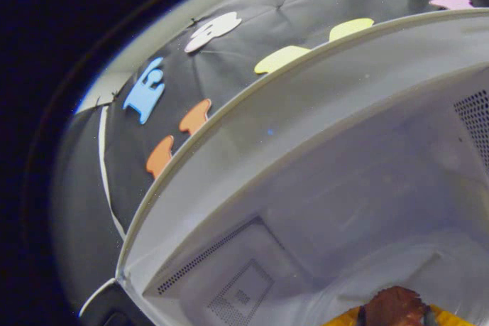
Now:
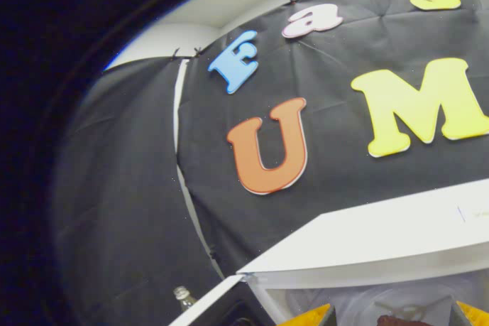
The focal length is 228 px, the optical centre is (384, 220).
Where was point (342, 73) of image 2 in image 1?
[244, 63]
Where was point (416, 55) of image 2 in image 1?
[318, 26]
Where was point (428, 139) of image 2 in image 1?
hidden
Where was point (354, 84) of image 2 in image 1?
[257, 68]
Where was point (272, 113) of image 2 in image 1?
[181, 126]
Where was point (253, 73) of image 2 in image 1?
[161, 95]
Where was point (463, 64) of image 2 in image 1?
[368, 20]
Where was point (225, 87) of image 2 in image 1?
[138, 119]
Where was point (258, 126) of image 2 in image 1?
[171, 144]
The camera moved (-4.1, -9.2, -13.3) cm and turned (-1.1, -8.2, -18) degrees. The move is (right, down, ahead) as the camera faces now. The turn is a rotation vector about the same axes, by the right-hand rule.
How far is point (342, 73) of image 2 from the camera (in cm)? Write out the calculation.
In image 1: (244, 63)
Lens distortion: too large to triangulate
Estimated depth ≈ 55.4 cm
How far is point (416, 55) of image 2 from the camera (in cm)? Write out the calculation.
In image 1: (318, 26)
Lens distortion: too large to triangulate
Estimated depth ≈ 51.1 cm
